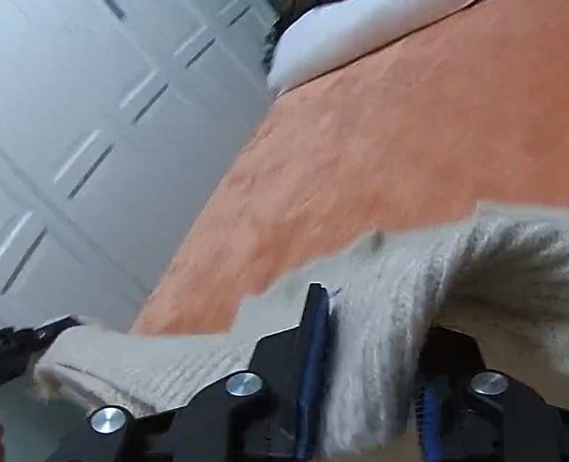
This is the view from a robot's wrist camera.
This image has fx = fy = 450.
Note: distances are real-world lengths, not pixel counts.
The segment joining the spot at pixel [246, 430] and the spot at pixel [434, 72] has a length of 787 millimeters.
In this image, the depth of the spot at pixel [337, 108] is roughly 930 millimeters.
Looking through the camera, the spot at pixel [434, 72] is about 740 millimeters away.
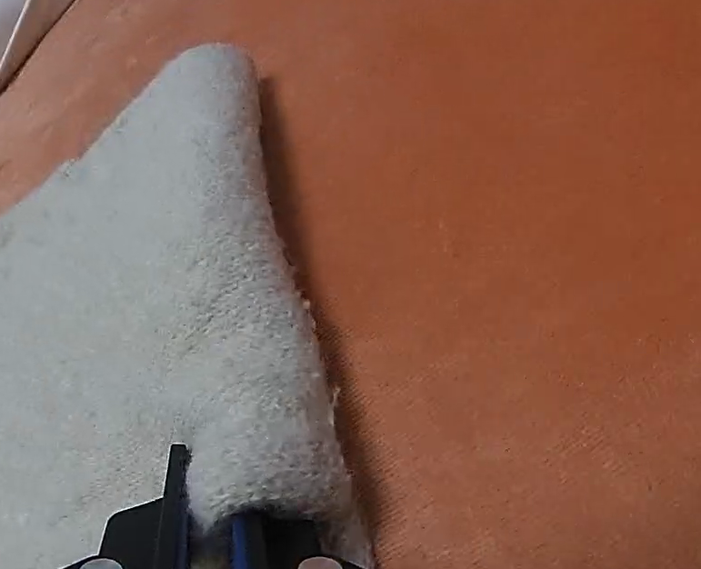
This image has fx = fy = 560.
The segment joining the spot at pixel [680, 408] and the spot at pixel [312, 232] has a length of 107 millimeters.
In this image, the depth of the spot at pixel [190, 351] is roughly 145 millimeters.
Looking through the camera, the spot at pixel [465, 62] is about 164 millimeters away.
